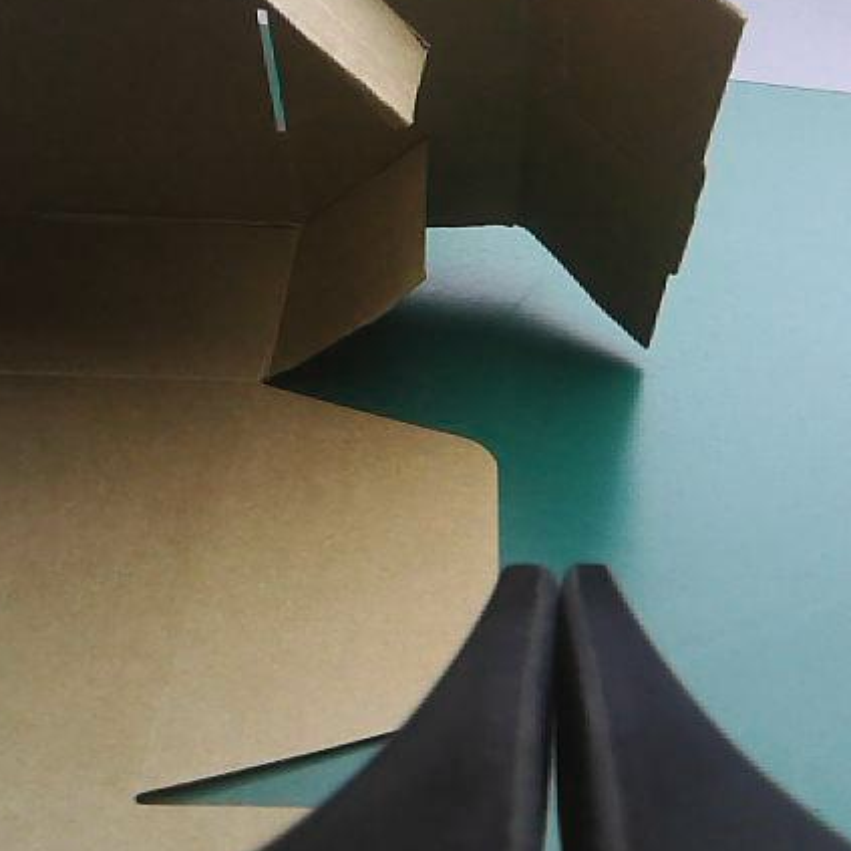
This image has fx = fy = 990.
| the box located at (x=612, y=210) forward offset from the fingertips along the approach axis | 10.4 in |
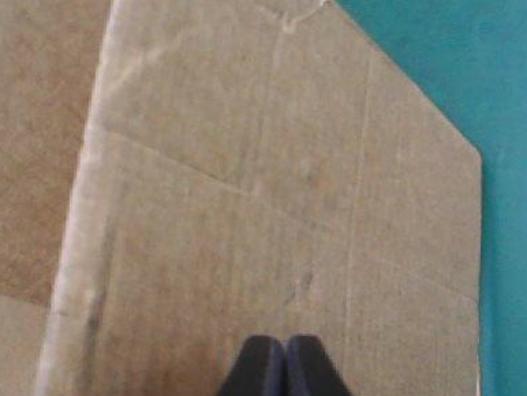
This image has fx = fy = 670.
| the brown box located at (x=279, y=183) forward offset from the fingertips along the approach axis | 1.4 in |
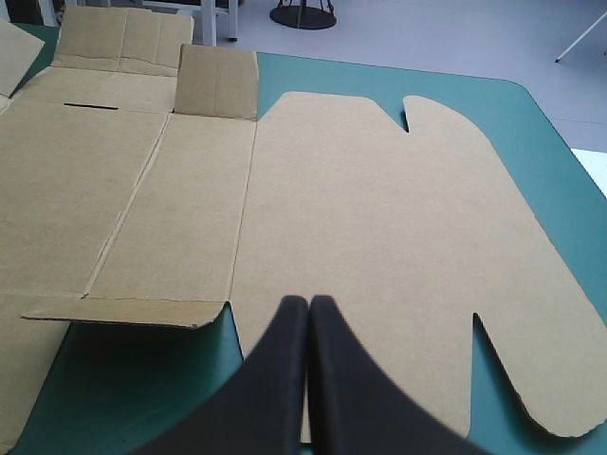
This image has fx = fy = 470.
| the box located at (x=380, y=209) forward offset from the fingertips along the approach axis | 11.4 in |
